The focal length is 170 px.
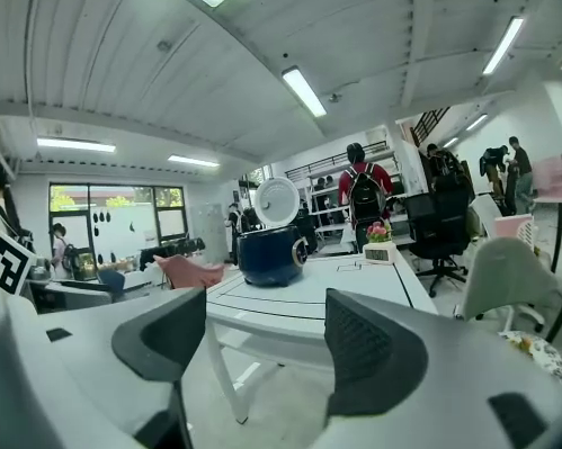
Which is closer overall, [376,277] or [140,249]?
[376,277]

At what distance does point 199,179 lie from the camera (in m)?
4.76

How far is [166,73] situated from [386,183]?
2716 millimetres

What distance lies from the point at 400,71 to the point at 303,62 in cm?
164.9

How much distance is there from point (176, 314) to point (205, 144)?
12.070 feet

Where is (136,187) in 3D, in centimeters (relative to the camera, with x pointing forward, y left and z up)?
(343.5, 370.8, 88.9)

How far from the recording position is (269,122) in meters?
2.82

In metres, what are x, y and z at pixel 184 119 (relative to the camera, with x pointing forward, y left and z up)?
(2.149, 1.531, 1.659)

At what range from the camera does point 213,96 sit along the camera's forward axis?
183.6 centimetres

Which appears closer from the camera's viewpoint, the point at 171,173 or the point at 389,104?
the point at 389,104

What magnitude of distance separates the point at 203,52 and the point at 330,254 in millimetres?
3859

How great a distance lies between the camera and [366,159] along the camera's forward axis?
3.05 meters

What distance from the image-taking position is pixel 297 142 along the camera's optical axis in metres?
3.93

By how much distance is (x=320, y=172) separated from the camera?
3.66 m

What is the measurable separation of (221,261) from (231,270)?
0.90 meters

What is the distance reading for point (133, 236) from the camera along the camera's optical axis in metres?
3.30

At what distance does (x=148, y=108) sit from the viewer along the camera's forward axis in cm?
162.9

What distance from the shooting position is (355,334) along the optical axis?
0.224 feet

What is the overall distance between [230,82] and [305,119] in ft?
5.66

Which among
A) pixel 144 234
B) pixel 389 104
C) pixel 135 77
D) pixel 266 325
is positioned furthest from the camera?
pixel 144 234

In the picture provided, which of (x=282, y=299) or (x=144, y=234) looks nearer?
(x=282, y=299)

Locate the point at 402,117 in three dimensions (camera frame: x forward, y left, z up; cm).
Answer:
(281.4, -263.4, 216.0)

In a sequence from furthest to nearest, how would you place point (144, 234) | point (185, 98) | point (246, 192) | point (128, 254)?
point (246, 192), point (144, 234), point (128, 254), point (185, 98)
